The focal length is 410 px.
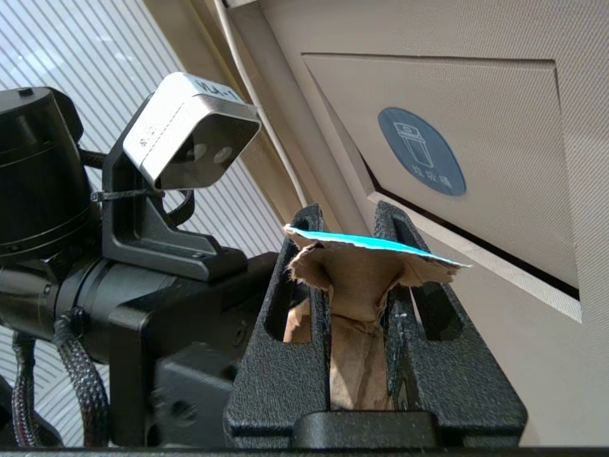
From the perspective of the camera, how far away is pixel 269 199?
0.627 meters

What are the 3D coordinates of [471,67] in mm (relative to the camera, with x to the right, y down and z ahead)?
(92, -89, 223)

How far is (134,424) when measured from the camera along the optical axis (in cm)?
13.3

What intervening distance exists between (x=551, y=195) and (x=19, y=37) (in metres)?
0.539

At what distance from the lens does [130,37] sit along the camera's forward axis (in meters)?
0.484

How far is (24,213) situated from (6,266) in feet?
0.098

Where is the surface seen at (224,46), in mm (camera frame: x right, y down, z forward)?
(-96, -219, 492)

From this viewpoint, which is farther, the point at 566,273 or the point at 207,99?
the point at 566,273

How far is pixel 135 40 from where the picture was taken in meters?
0.488

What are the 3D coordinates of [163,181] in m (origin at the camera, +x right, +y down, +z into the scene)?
(-0.057, -0.019, 0.166)

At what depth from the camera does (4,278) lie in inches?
7.28

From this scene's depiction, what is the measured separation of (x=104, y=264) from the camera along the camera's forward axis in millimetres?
180

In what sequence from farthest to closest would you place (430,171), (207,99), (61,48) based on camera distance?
(61,48) > (430,171) > (207,99)

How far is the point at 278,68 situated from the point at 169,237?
352 mm

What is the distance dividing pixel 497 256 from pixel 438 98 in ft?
0.520

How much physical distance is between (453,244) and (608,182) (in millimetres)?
196

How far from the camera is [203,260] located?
0.525ft

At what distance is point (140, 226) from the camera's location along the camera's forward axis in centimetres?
18.0

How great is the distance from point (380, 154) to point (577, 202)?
0.226 meters

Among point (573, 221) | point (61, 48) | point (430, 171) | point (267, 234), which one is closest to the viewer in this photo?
point (573, 221)

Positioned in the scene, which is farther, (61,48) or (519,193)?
(61,48)

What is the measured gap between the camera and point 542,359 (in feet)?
1.219
